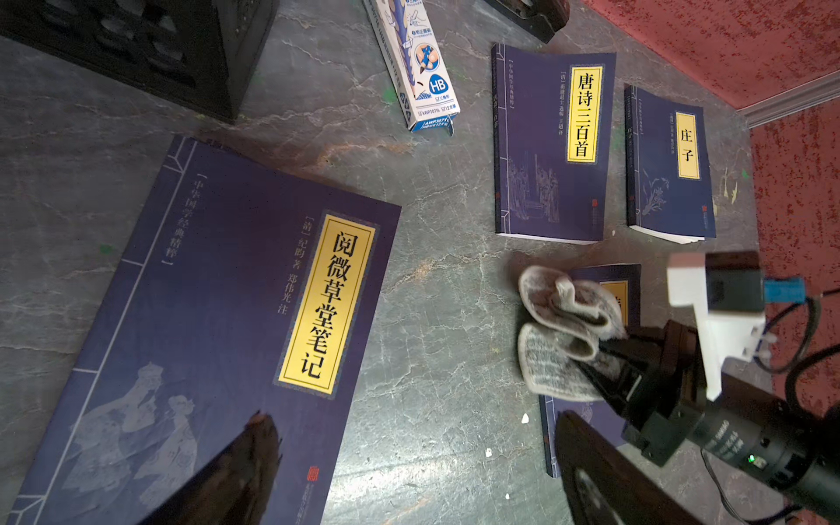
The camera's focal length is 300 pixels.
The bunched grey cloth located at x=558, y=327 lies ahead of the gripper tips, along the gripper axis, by 15.0 cm.
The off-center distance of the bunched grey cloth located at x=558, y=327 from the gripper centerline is 12.9 cm right.
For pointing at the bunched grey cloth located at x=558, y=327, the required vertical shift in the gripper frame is down.
